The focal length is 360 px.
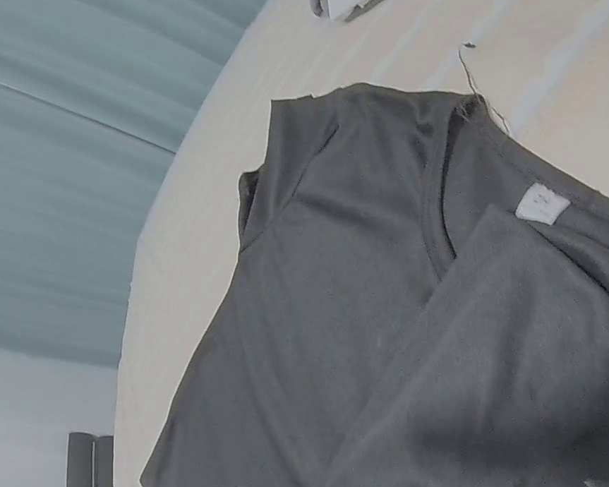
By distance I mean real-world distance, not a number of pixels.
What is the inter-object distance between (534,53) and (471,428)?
7.65 inches

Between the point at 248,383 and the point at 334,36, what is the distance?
1.280 ft

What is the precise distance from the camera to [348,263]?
0.230 meters

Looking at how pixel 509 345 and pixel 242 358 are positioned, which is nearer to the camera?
pixel 509 345

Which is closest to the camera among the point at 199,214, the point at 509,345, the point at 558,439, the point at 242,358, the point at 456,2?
the point at 558,439

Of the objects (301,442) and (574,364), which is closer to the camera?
(574,364)

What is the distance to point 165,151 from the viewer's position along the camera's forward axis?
1.599 meters

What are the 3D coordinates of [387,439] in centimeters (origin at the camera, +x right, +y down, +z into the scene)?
(3.2, 8.1, 13.6)

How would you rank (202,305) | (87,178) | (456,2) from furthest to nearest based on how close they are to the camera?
1. (87,178)
2. (202,305)
3. (456,2)

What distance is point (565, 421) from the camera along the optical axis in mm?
88

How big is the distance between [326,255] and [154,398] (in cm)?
52.0

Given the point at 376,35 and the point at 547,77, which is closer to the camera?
the point at 547,77

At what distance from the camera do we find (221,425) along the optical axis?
31.5cm

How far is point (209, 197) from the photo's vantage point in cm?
63.6

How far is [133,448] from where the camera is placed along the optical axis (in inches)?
26.63

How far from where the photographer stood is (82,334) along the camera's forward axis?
209.8 centimetres

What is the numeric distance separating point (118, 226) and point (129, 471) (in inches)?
51.69

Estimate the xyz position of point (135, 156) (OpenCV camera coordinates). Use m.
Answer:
(-0.733, -0.382, 1.578)

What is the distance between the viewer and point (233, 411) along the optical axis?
0.993ft

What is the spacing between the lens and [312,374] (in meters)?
0.223

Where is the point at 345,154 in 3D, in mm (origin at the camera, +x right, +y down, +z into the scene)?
(28, -65, 270)

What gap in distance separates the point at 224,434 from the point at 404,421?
0.231 m

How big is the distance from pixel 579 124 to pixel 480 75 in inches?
3.18
